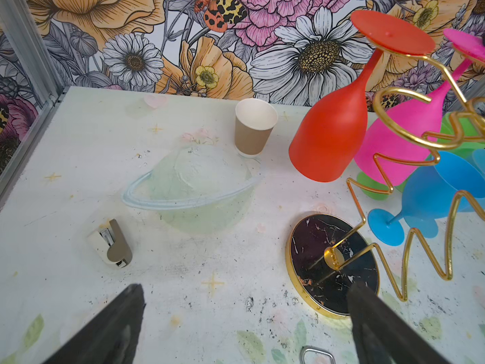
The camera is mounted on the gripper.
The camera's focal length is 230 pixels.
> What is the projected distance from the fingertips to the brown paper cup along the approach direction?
0.402 metres
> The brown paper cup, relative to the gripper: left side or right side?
right
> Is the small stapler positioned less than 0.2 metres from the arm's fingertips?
no
